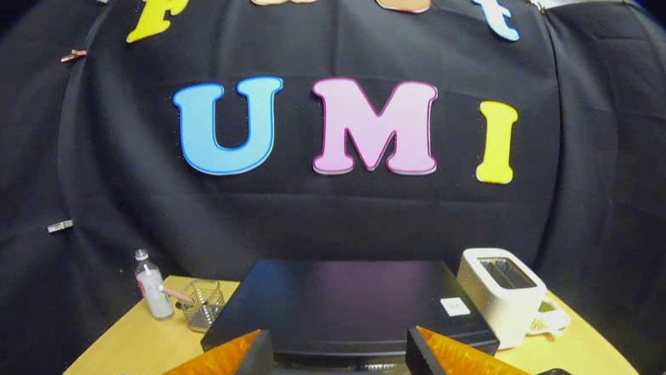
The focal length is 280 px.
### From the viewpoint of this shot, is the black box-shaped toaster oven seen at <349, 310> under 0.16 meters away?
No.

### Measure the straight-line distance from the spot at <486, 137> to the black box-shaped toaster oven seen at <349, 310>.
About 0.808 meters.

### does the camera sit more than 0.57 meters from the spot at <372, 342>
No.

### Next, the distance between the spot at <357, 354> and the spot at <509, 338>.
About 0.354 meters.

